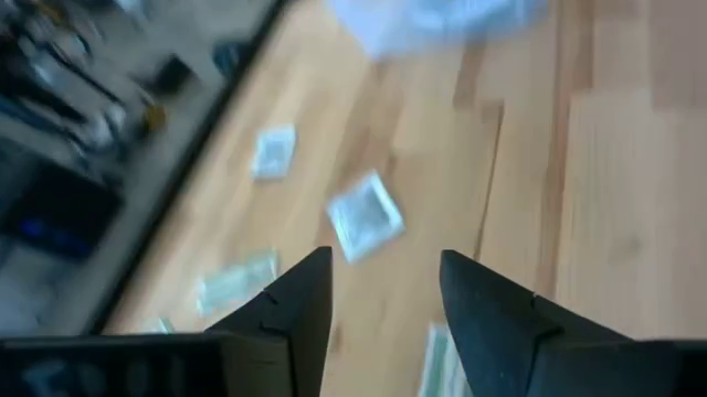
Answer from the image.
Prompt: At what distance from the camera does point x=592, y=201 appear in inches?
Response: around 8.2 in

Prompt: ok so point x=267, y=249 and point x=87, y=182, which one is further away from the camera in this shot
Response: point x=87, y=182

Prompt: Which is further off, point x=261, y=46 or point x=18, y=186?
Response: point x=18, y=186

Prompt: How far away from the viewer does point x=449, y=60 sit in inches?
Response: around 12.8 in

